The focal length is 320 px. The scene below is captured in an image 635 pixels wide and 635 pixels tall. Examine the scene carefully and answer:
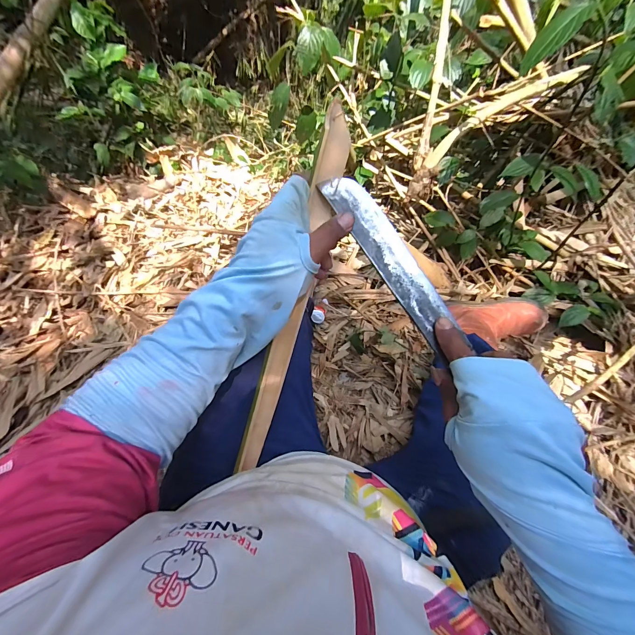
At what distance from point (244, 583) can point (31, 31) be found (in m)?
2.17

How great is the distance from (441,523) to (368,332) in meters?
0.52

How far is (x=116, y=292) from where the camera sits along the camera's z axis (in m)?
1.04

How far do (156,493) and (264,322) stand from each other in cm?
17.5

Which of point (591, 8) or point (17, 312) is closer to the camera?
point (591, 8)

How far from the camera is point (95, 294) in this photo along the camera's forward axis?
1022 millimetres

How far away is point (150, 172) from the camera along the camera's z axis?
5.845 ft

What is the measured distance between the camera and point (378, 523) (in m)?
0.31

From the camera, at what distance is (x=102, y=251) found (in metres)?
1.21

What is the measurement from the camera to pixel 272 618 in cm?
16.7

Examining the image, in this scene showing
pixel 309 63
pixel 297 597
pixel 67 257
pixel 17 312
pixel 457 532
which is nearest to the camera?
pixel 297 597

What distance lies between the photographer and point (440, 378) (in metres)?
0.30

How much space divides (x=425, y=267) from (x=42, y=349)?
3.649 feet

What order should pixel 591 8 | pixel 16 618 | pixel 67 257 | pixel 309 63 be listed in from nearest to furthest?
pixel 16 618
pixel 591 8
pixel 309 63
pixel 67 257

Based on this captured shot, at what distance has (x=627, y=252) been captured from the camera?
85.7 centimetres

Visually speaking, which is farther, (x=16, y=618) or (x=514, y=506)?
(x=514, y=506)

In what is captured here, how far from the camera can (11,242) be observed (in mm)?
1282

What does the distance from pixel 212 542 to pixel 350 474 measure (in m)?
0.19

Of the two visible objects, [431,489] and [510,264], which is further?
[510,264]

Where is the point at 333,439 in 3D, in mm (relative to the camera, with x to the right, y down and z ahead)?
(35, 275, 715)

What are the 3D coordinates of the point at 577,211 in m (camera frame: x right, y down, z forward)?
(0.770, -0.313, 0.935)

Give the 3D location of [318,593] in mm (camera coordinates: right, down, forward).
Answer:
(1, 169, 193)

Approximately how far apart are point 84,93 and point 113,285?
121.3 centimetres
